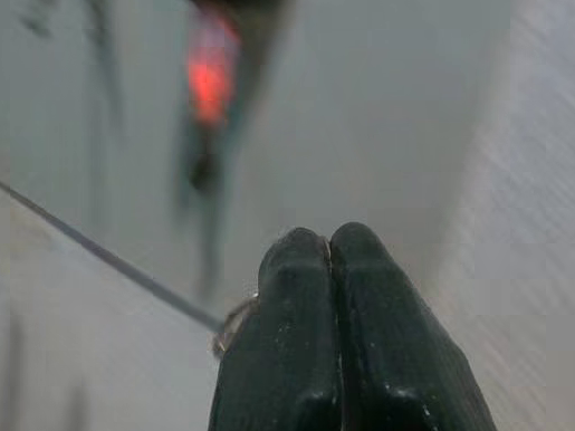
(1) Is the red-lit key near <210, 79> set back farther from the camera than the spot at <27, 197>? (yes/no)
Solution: no
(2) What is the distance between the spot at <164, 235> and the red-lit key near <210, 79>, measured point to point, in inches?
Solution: 2.5
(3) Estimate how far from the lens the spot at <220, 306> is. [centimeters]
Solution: 15.9
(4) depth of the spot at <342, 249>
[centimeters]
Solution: 8.8
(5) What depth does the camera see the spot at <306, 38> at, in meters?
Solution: 0.108
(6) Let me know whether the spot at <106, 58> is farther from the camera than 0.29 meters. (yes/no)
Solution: no
